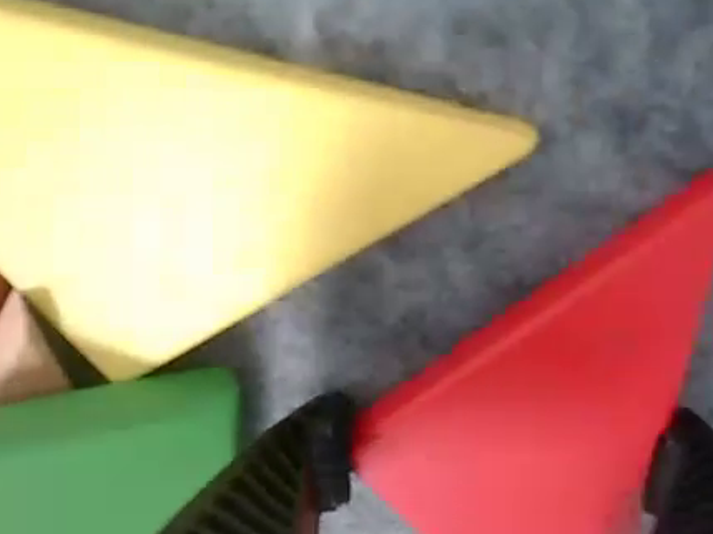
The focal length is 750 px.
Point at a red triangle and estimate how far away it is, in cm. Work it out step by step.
Position in the image: (550, 420)
Opposite edges: (433, 364), (664, 431)
Size in the image = sqrt((664 - 433)^2 + (431 - 364)^2) = 241 px
Actual size: about 3.5 cm
Depth = focal length * actual size / size in the image = 750 * 3.5 / 241 = 10.9 cm
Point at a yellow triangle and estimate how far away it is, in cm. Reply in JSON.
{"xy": [168, 200], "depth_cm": 9.4}
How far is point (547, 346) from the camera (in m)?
0.105
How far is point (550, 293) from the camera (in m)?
0.104
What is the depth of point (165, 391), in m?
0.104
